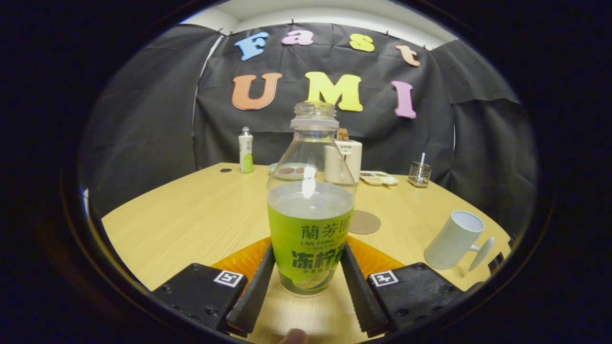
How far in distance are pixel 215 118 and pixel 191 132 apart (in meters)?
0.18

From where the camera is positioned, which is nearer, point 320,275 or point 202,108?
point 320,275

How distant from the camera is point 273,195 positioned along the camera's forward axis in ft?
0.31

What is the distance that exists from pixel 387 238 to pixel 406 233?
0.05m

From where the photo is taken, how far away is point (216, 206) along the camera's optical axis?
0.29 meters

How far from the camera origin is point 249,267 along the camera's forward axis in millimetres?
82

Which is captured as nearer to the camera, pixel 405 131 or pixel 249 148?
pixel 249 148

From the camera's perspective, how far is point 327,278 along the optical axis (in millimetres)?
107

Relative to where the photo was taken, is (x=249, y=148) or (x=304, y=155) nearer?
(x=304, y=155)

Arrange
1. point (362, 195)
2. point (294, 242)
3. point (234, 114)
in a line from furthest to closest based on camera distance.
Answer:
point (234, 114) > point (362, 195) > point (294, 242)

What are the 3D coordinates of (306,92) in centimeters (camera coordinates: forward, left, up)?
(73.1, 2.0, 51.8)

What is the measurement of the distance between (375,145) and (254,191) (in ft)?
2.24

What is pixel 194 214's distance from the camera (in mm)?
242

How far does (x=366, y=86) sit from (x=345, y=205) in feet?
3.02

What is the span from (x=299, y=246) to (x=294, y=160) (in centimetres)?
6.4

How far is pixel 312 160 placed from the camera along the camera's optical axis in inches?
3.65

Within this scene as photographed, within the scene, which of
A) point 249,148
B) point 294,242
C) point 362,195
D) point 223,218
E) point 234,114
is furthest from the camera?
point 234,114

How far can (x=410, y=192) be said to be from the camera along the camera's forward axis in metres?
0.47

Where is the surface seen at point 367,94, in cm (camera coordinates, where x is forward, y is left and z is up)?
(71.9, -32.9, 53.1)

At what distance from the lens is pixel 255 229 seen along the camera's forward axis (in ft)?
0.78

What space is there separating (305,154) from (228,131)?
83.3cm

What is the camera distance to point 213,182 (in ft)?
1.53

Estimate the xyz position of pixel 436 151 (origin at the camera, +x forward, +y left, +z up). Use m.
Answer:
(0.757, -0.848, 0.185)
